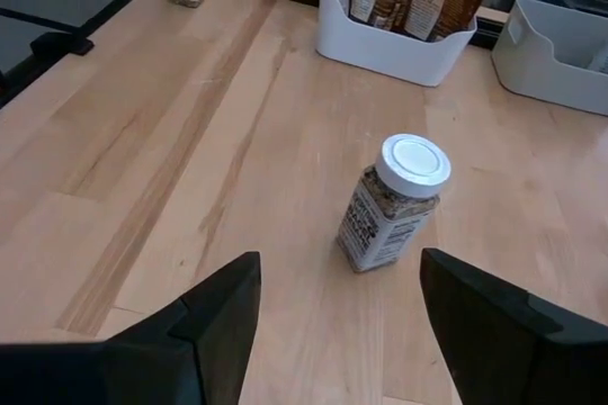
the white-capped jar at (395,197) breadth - 0.053 m
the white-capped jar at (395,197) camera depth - 0.227 m
